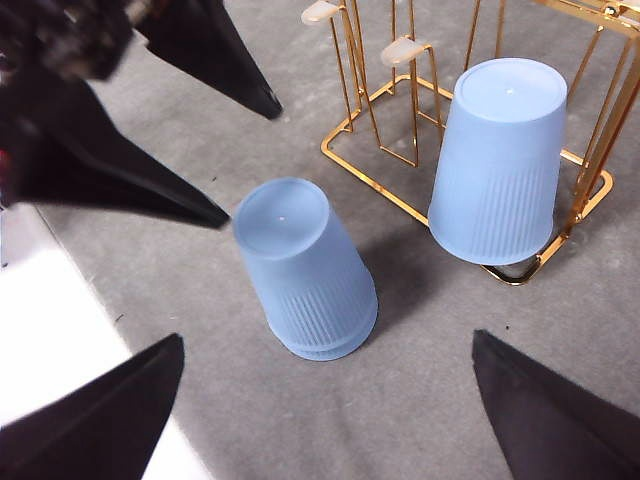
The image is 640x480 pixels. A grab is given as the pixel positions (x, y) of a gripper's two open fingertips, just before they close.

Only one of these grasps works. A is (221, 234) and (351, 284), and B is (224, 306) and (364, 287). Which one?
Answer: A

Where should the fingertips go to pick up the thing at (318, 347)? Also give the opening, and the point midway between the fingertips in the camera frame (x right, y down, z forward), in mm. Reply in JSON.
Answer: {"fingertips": [[234, 289], [359, 221]], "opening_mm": 80, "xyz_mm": [-17, 9, 253]}

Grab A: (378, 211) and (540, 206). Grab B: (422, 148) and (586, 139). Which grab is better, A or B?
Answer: B

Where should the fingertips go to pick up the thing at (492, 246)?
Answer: [[441, 110], [567, 174]]

